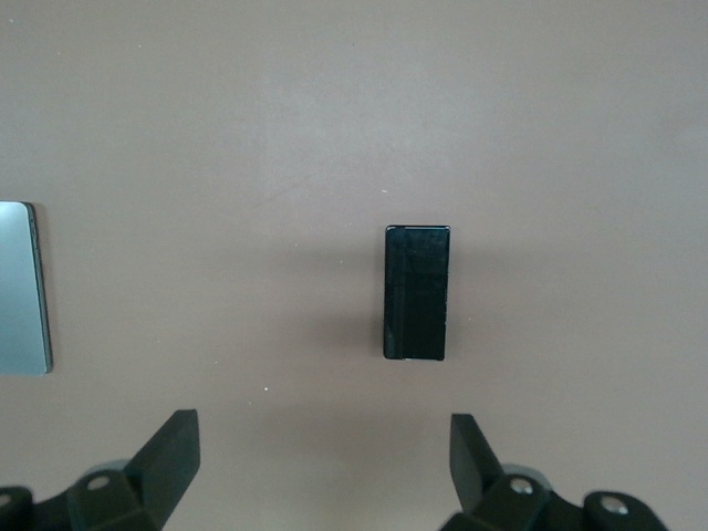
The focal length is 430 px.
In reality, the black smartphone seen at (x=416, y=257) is 6.9 cm wide.
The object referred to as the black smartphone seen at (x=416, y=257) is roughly 15.6 cm long.
